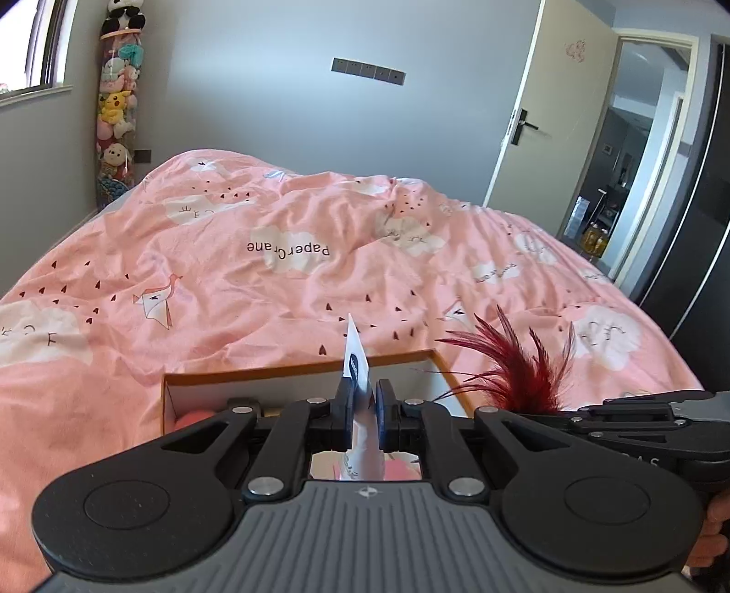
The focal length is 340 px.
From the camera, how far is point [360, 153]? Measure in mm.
2011 mm, roughly.
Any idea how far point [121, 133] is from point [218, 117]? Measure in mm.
Around 625 mm.
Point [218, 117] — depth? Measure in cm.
Somewhere near 174.2 cm.
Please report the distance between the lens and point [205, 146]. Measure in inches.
Approximately 72.1 in.
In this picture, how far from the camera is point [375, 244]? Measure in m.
Depth: 0.773 m.
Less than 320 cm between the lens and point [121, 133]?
yes
